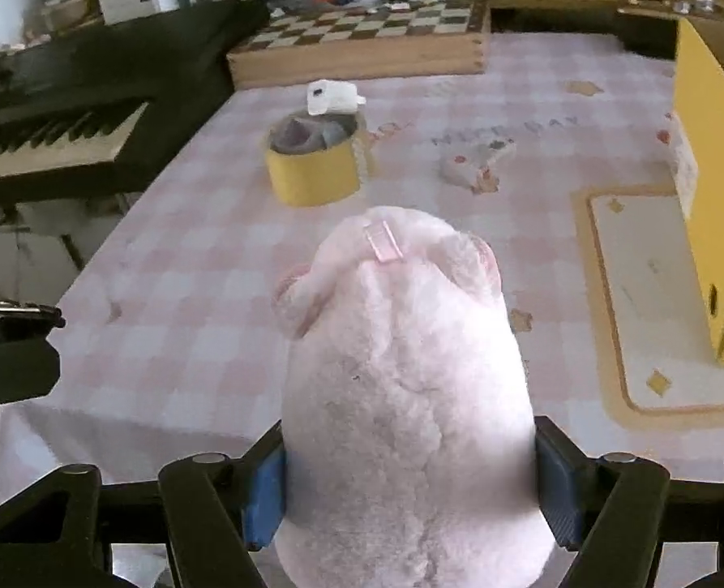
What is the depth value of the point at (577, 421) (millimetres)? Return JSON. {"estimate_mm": 269}
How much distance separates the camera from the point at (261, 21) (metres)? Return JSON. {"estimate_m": 0.743}
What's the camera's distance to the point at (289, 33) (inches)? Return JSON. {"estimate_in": 25.9}
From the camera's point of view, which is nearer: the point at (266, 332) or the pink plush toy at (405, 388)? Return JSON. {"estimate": "pink plush toy at (405, 388)"}
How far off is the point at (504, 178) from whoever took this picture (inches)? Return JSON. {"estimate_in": 17.0}
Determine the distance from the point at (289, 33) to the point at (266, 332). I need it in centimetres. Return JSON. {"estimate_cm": 44.6}
